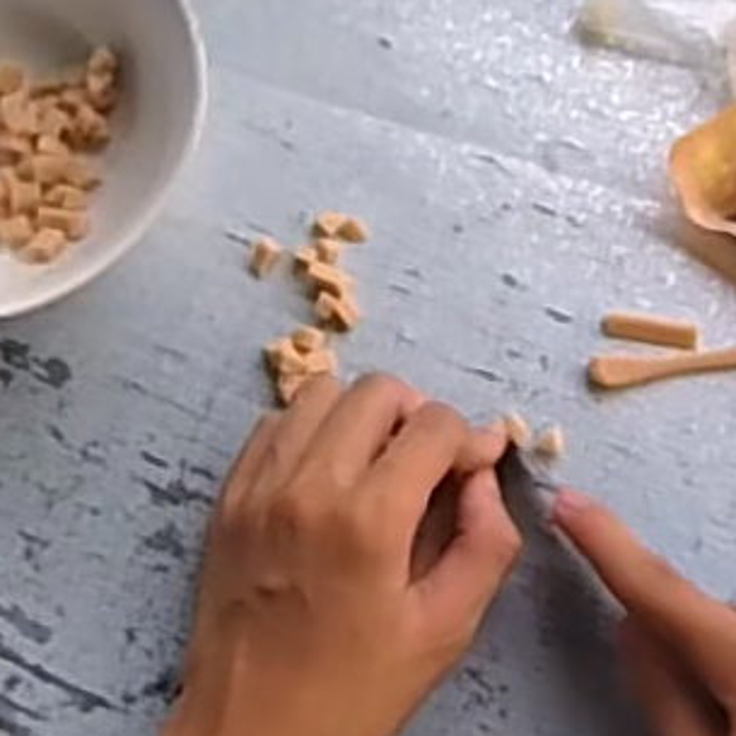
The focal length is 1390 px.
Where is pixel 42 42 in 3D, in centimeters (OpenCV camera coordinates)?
(-11.7, -11.7, 50.2)

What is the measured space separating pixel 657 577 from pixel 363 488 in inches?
3.58

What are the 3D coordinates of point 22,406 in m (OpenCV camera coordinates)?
(-0.119, 0.013, 0.483)

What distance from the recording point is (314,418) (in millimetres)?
441

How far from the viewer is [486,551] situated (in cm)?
43.4

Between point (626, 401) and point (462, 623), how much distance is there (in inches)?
3.99

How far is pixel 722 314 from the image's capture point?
483 millimetres

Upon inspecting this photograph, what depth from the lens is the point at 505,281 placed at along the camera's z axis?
1.601ft

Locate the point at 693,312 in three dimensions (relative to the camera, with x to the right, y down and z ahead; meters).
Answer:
(0.114, -0.019, 0.483)

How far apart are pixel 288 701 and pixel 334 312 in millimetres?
141

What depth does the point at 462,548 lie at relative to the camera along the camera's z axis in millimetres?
435

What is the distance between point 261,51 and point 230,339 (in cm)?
11.0

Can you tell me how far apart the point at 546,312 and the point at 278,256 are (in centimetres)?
9.6

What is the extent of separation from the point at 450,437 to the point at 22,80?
8.09 inches

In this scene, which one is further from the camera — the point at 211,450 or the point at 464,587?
the point at 211,450

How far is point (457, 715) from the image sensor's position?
1.479 ft

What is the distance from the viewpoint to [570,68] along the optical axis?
0.511 metres

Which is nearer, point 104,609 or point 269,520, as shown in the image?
point 269,520

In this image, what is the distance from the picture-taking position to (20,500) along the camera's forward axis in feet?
1.555

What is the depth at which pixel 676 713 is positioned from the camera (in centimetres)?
39.8
